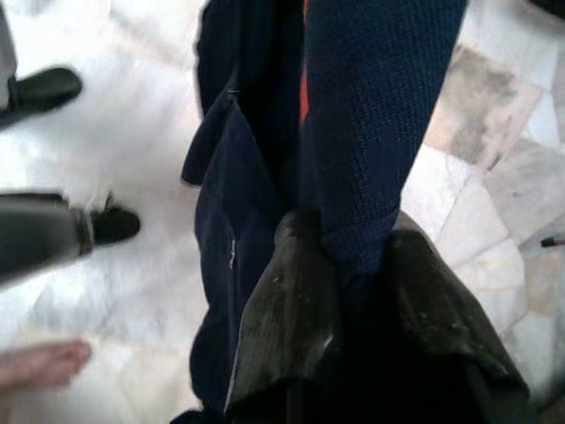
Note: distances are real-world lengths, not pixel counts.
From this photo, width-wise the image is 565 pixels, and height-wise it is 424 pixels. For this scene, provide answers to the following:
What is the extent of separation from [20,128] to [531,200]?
4.186 ft

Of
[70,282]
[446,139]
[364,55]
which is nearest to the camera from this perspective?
[364,55]

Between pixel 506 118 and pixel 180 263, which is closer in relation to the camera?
pixel 180 263

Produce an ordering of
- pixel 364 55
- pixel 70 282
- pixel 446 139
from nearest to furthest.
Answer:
pixel 364 55
pixel 70 282
pixel 446 139

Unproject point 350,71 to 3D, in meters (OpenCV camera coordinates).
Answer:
(0.012, -0.023, 0.062)

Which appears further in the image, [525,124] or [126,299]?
[525,124]

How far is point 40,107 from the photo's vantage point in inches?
25.91

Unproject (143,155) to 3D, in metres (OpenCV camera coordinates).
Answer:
(-0.281, -0.103, 0.723)

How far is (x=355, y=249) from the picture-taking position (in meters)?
0.065

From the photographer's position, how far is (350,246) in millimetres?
65

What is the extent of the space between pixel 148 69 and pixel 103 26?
0.372ft

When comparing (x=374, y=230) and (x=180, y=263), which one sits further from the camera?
(x=180, y=263)

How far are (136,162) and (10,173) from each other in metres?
0.218

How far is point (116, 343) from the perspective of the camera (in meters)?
0.694

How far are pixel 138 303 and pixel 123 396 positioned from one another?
0.182 metres

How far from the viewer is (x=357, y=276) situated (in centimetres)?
6.6

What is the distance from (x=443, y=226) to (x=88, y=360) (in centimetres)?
87.1

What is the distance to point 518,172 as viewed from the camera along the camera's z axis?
40.21 inches

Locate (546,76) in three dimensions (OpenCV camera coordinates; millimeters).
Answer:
(788, -388, 1063)

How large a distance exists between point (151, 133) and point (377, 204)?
74.1cm

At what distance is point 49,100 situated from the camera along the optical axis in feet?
2.153

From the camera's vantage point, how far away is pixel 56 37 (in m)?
0.683

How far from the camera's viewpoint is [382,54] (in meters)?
0.060
